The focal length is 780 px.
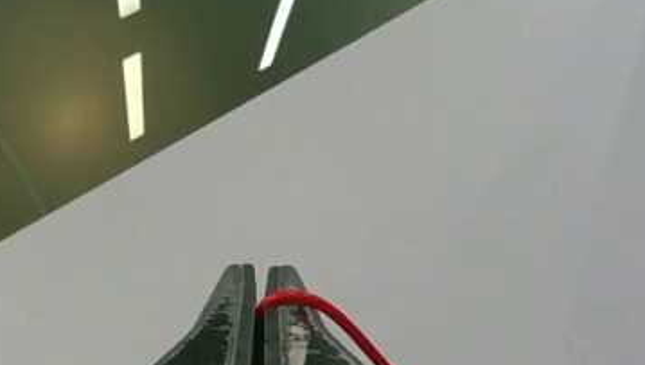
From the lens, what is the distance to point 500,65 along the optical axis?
32.86 inches

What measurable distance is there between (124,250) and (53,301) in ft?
0.261

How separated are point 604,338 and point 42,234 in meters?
0.553

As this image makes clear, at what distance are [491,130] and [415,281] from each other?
0.590 ft

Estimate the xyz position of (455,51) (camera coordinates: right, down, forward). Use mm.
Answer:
(138, -138, 829)

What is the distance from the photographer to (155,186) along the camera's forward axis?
73.9 centimetres

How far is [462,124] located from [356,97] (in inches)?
4.46

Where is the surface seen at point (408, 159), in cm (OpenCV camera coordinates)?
(8.5, -2.4, 79.0)

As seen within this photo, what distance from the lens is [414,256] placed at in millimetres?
766

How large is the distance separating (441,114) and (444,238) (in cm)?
13.0

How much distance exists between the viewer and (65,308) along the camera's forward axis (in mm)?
699

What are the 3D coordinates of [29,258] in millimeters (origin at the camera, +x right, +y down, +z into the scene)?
(-274, 70, 706)

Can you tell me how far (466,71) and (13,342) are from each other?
20.60 inches

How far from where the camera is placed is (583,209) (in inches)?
31.87

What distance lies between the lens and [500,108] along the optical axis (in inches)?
32.38

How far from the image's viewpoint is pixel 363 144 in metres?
0.785

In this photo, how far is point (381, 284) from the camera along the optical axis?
0.752 metres

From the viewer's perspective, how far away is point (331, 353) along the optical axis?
10.0 centimetres
